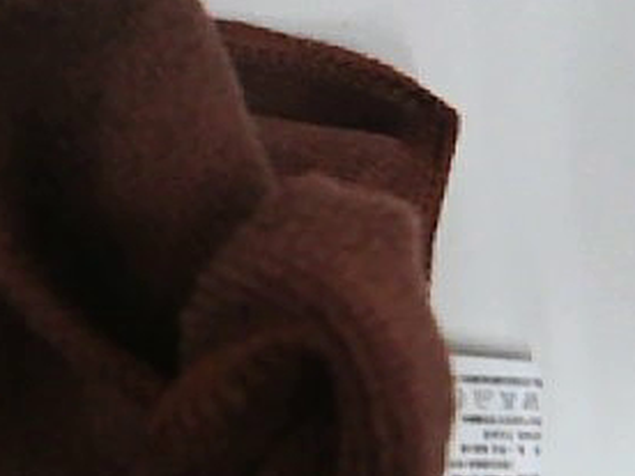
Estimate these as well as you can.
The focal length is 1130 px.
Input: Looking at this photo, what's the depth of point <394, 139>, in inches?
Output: Looking through the camera, point <394, 139> is about 7.7in away.
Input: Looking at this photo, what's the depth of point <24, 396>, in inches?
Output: Looking through the camera, point <24, 396> is about 6.3in away.
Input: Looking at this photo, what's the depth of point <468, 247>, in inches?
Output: Looking through the camera, point <468, 247> is about 8.4in away.
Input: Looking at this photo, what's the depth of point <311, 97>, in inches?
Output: Looking through the camera, point <311, 97> is about 7.5in away.
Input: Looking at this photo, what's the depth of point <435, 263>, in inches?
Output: Looking through the camera, point <435, 263> is about 8.3in away.
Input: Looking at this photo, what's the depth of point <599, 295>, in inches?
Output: Looking through the camera, point <599, 295> is about 9.2in away.
